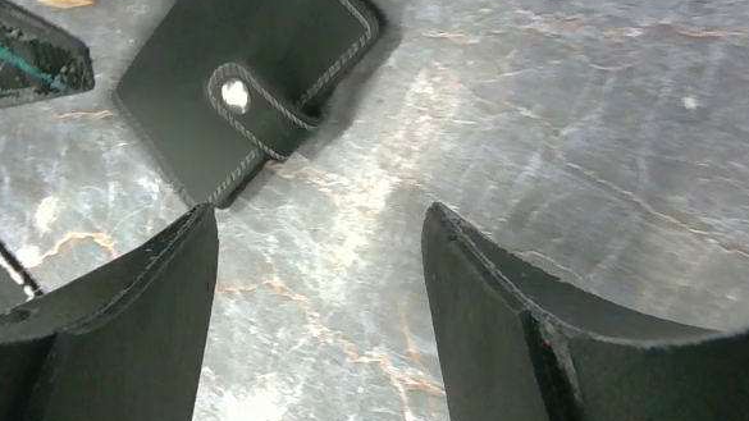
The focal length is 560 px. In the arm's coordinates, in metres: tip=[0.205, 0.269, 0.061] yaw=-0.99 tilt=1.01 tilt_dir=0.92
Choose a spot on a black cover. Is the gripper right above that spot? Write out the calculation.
Black cover: at (269, 24)
Spot straight below the gripper: (393, 203)
Offset right in the image ≈ -0.043 m
Offset up in the image ≈ 0.066 m
Image right, in the arm's axes = (cos(yaw), sin(yaw)) = (cos(-0.99), sin(-0.99)) = (0.549, -0.836)
Image up, in the arm's axes = (-sin(yaw), cos(yaw)) = (0.836, 0.549)
Move = offset right × image right + offset up × image up = -0.043 × (0.549, -0.836) + 0.066 × (0.836, 0.549) = (0.032, 0.072) m
New position = tip + move = (0.205, 0.269) + (0.032, 0.072) = (0.237, 0.341) m
Length of the move = √(0.032² + 0.072²) = 0.079 m
Lined up (within 0.02 m)? 0.079 ≥ 0.02, so no
